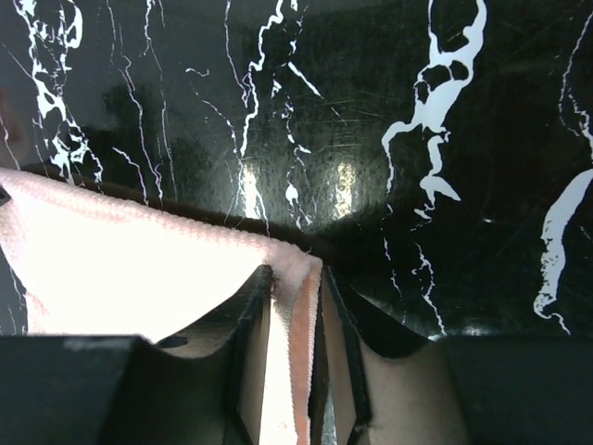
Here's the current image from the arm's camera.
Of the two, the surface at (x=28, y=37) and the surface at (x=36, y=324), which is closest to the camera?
The surface at (x=28, y=37) is closest.
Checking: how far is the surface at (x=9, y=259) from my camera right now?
10.3 in.
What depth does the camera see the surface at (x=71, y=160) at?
Roughly 8.6 in.
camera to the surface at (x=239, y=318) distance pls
Depth: 3.6 in.
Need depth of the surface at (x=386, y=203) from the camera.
About 5.2 in.
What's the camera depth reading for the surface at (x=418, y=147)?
Depth: 4.8 in.
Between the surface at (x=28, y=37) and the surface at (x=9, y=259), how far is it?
The distance is about 6.1 in.
